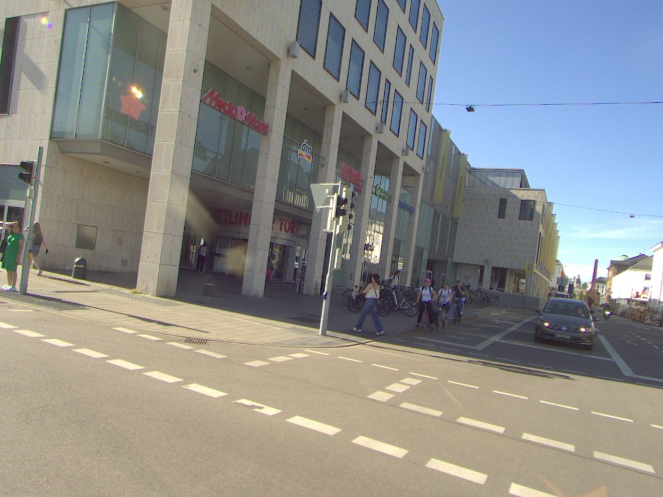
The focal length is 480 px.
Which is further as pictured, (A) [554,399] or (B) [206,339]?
(B) [206,339]

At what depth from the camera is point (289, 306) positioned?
18.1 metres

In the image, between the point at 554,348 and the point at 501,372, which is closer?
the point at 501,372

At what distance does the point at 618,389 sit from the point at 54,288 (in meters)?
14.0

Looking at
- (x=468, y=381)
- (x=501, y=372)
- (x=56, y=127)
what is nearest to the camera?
(x=468, y=381)

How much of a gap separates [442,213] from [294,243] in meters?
29.4

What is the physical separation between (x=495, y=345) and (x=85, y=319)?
37.9ft

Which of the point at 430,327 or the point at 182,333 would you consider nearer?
the point at 182,333

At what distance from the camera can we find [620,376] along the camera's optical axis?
11.6 meters

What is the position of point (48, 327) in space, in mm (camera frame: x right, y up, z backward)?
(-4836, -1291, -7789)

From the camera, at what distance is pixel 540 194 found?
6193 centimetres

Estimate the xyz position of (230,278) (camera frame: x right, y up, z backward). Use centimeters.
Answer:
(-632, -179, -2951)

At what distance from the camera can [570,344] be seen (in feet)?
54.1

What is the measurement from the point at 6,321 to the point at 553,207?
68339mm

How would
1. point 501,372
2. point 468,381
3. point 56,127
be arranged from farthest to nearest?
point 56,127, point 501,372, point 468,381

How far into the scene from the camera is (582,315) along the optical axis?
17.4 metres

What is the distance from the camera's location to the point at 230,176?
22.0 m

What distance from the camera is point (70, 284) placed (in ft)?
47.7

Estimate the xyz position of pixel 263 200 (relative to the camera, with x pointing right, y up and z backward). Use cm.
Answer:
(-272, 181, -1895)

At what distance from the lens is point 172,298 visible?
1466 centimetres

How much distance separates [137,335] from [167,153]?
24.6 feet

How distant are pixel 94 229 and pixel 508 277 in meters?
58.1

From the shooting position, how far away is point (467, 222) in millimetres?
65350
